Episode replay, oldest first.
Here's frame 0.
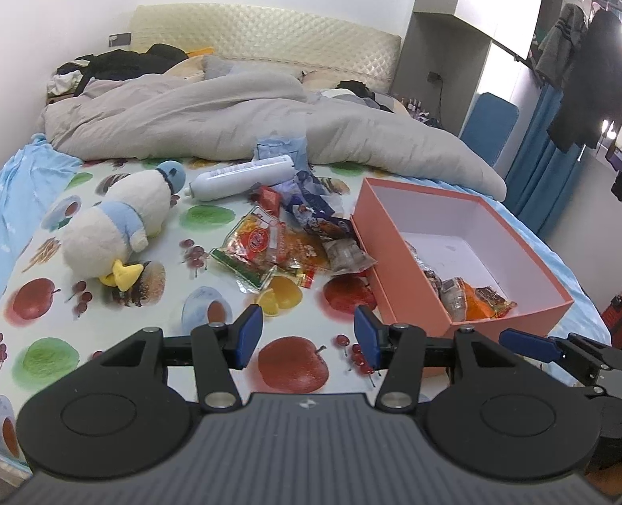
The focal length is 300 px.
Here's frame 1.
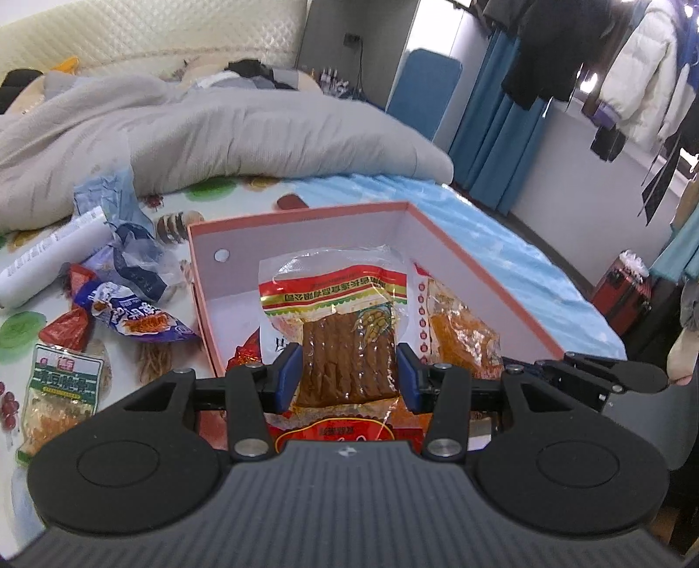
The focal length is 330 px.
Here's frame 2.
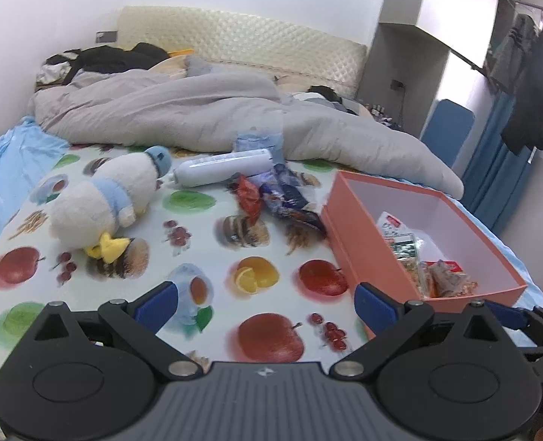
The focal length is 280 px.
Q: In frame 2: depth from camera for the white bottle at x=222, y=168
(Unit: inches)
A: 23.2
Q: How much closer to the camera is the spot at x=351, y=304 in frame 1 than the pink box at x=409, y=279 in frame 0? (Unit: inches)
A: 7.8
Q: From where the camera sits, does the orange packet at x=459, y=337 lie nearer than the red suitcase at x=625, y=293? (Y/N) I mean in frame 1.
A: Y
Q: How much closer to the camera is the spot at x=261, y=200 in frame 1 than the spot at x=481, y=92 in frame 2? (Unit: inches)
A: 40.7
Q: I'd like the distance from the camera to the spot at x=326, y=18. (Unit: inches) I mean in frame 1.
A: 58.4
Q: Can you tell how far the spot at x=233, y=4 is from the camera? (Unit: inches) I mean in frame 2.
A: 59.8
